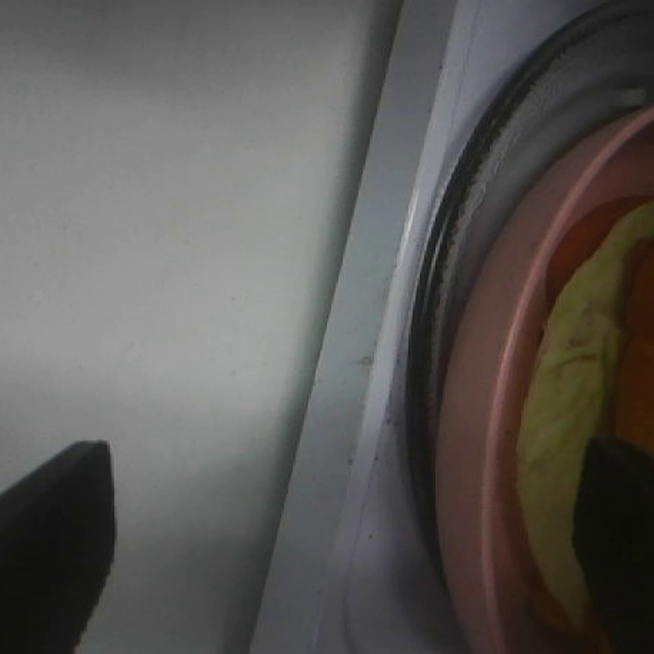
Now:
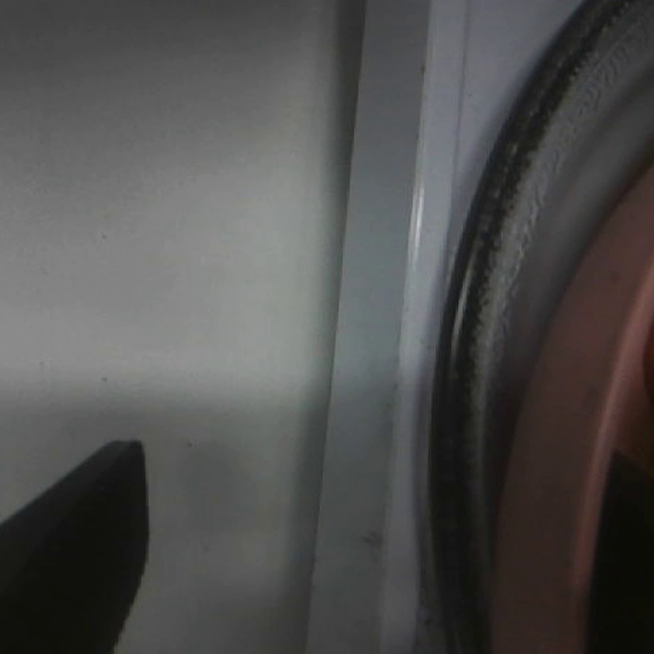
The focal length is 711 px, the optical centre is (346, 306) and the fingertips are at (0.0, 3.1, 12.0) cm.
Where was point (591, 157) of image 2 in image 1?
[534, 139]
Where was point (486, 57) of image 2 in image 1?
[483, 58]
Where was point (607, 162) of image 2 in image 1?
[543, 144]
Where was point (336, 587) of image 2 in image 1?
[330, 396]
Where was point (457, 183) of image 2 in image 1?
[453, 138]
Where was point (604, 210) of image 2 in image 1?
[537, 175]
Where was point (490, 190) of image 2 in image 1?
[475, 145]
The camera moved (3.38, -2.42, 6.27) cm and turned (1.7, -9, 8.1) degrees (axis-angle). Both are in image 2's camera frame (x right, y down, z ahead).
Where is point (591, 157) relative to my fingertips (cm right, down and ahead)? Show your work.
In image 1: (534, 139)
Lens distortion: small
With the camera's turn undone = (534, 139) rotated by (-1.7, 9, -8.1) degrees = (632, 119)
Disparity in x = 632 − 591 = 41 px
Pixels from centre = 632 − 346 = 286 px
Depth = (focal length × move right − pixels from centre × move ahead) ÷ disparity = (711 × 3.38 − 286 × 6.27) ÷ 41 = (2403.18 − 1793.22) ÷ 41 = 609.96 ÷ 41 = 14.9 cm
Right of the camera = (x − centre x) × depth ÷ focal length = (591 − 346) × 14.9 ÷ 711 = 5.1 cm
Down from the camera = (y − centre y) × depth ÷ focal length = (157 − 306) × 14.9 ÷ 711 = -3.1 cm
From the fingertips = (right, down, depth) − fingertips = (5.1, -3.1, 14.9) − (0.0, 3.1, 12.0) = (5.1, -6.2, 2.9) cm
Between the fingers? no
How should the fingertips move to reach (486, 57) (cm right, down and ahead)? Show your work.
In image 1: (483, 58)
Lens distortion: small
With the camera's turn undone = (483, 58) rotated by (-1.7, 9, -8.1) degrees = (564, 47)
Disparity in x = 564 − 486 = 78 px
Pixels from centre = 564 − 346 = 218 px
Depth = (focal length × move right − pixels from centre × move ahead) ÷ disparity = (711 × 3.38 − 218 × 6.27) ÷ 78 = (2403.18 − 1366.86) ÷ 78 = 1036.32 ÷ 78 = 13.3 cm
Right of the camera = (x − centre x) × depth ÷ focal length = (486 − 346) × 13.3 ÷ 711 = 2.6 cm
Down from the camera = (y − centre y) × depth ÷ focal length = (57 − 306) × 13.3 ÷ 711 = -4.7 cm
From the fingertips = (right, down, depth) − fingertips = (2.6, -4.7, 13.3) − (0.0, 3.1, 12.0) = (2.6, -7.8, 1.3) cm
Between the fingers? no
